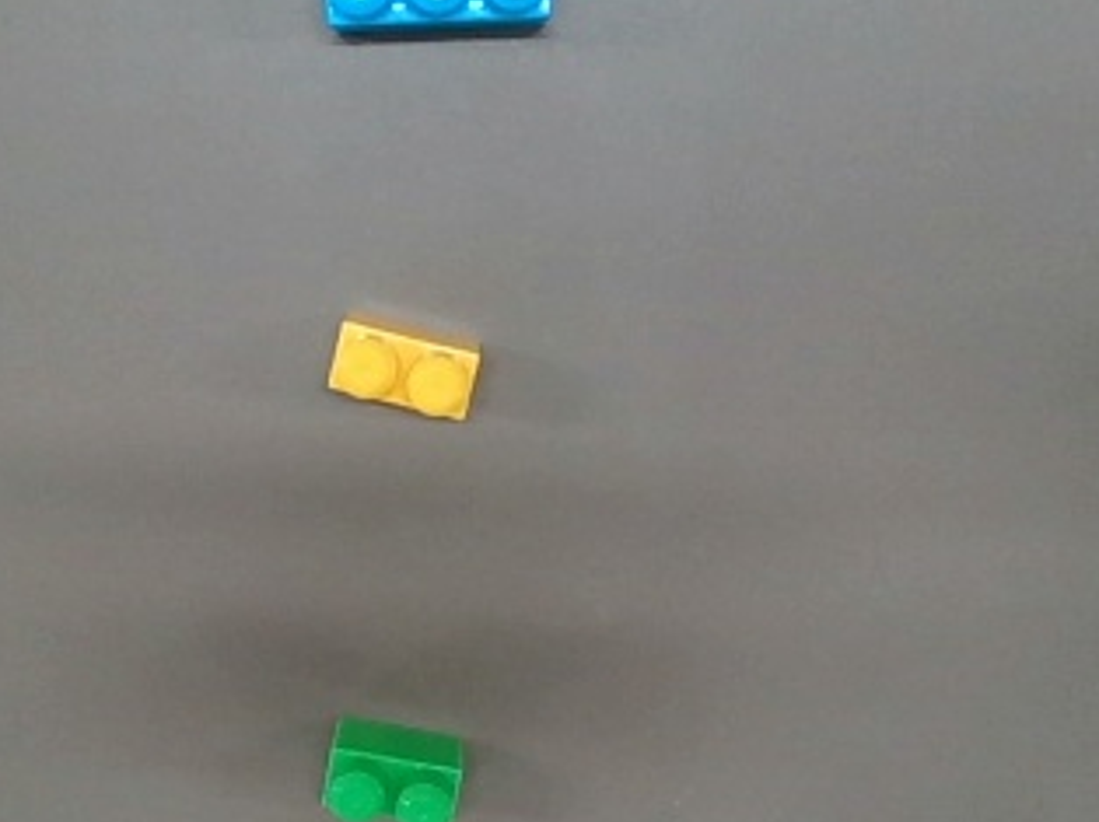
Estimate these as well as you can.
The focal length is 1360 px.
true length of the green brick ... 6 cm
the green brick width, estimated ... 4 cm
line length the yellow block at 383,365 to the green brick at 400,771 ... 19 cm
